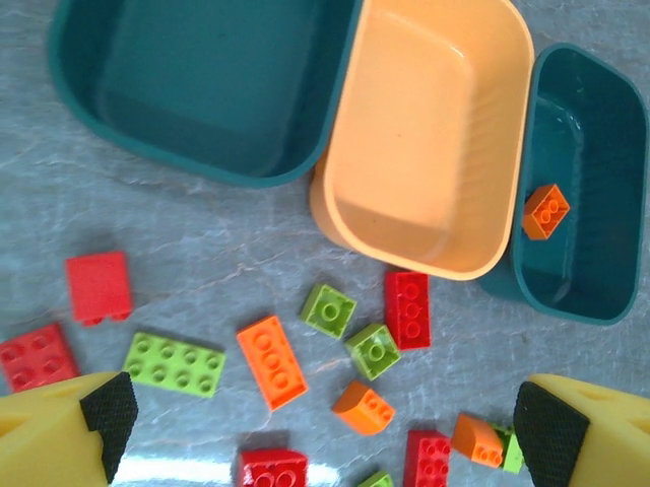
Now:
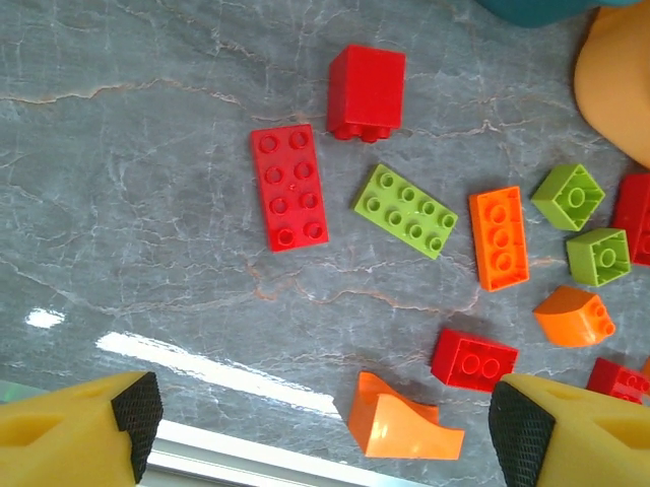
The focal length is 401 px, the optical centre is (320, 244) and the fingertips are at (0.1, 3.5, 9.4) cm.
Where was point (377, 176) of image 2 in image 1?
[135, 344]
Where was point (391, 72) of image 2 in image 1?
[111, 270]
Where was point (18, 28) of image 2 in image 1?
out of view
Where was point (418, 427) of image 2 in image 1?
out of view
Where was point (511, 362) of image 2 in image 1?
[303, 470]
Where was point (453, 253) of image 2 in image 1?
[236, 382]
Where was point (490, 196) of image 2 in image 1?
[252, 329]
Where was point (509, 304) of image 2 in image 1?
[305, 410]
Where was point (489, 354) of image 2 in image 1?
[280, 468]
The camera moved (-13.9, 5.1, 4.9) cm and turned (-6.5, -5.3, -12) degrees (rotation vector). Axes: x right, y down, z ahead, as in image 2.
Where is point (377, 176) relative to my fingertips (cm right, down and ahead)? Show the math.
Match in image 1: (135, 344)
Lens distortion: small
Without the rotation = (135, 344) rotated by (6.5, 5.3, 12) degrees = (170, 260)
Disparity in x = 170 − 377 = -207 px
Pixels from centre = 170 − 320 = -150 px
Depth = (focal length × move right − pixels from centre × move ahead) / disparity = (401 × (-13.9) − (-150) × 4.9) / (-207) = (-5573.9 − (-735)) / (-207) = -4838.9 / (-207) = 23.4 cm
Right of the camera = (x − centre x) × depth / focal length = (377 − 320) × 23.4 / 401 = 3.3 cm
Down from the camera = (y − centre y) × depth / focal length = (176 − 244) × 23.4 / 401 = -4.0 cm
From the fingertips = (right, down, depth) − fingertips = (3.3, -4.0, 23.4) − (0.1, 3.5, 9.4) = (3.2, -7.5, 14.0) cm
Between the fingers? no
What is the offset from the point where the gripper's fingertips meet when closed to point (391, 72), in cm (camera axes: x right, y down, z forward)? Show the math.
Match in image 1: (111, 270)
Lens distortion: small
Without the rotation = (111, 270) rotated by (6.5, 5.3, 12) degrees = (159, 186)
Disparity in x = 159 − 391 = -232 px
Pixels from centre = 159 − 320 = -161 px
Depth = (focal length × move right − pixels from centre × move ahead) / disparity = (401 × (-13.9) − (-161) × 4.9) / (-232) = (-5573.9 − (-788.9)) / (-232) = -4785 / (-232) = 20.6 cm
Right of the camera = (x − centre x) × depth / focal length = (391 − 320) × 20.6 / 401 = 3.6 cm
Down from the camera = (y − centre y) × depth / focal length = (72 − 244) × 20.6 / 401 = -8.8 cm
From the fingertips = (right, down, depth) − fingertips = (3.6, -8.8, 20.6) − (0.1, 3.5, 9.4) = (3.5, -12.3, 11.2) cm
Between the fingers? no
